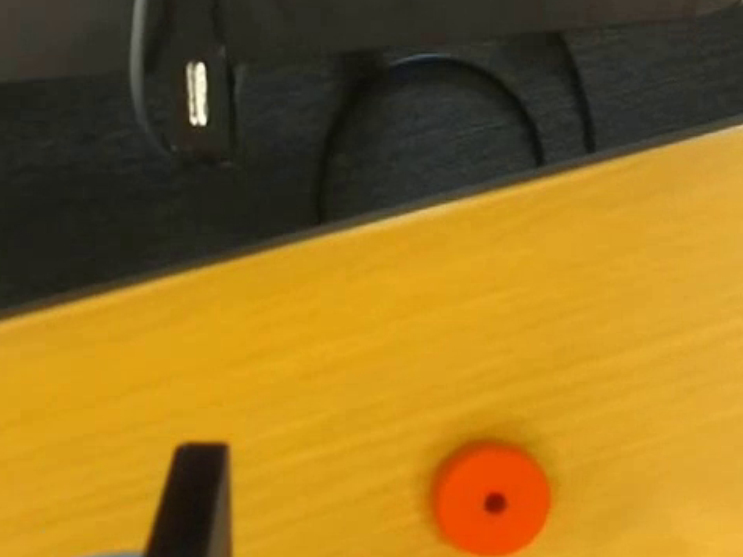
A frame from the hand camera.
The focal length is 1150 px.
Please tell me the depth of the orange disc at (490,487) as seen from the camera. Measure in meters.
~0.360 metres
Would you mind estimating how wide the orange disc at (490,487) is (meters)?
~0.037 metres
